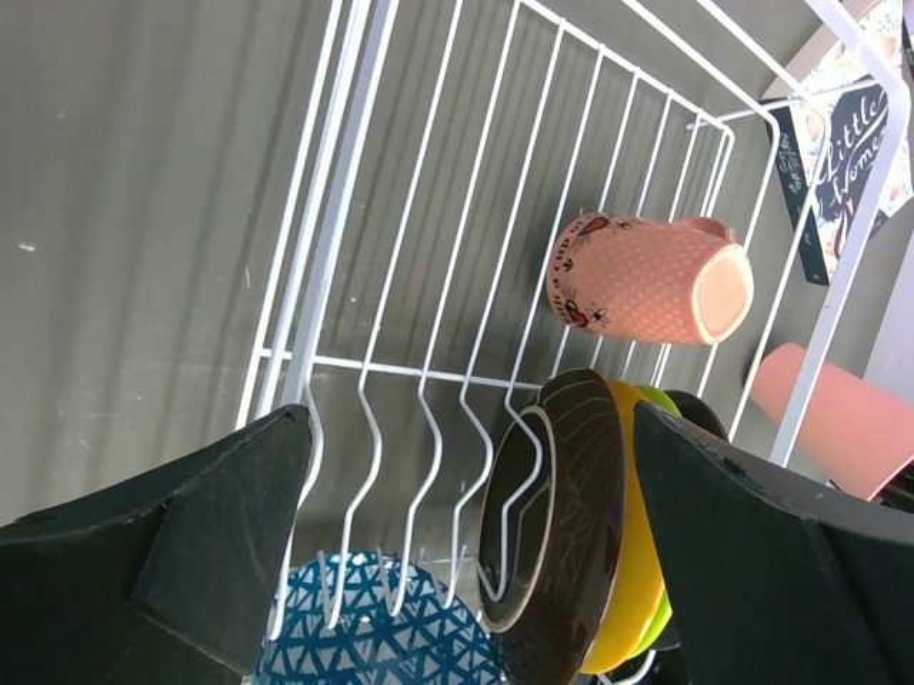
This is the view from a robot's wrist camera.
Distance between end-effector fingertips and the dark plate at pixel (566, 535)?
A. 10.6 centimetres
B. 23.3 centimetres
A
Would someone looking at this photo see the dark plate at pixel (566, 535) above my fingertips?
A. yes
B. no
B
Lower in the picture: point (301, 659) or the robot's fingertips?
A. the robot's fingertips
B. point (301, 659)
B
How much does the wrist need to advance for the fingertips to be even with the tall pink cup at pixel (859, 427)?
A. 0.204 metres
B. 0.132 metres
B
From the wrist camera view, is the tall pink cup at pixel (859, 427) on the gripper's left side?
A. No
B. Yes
A
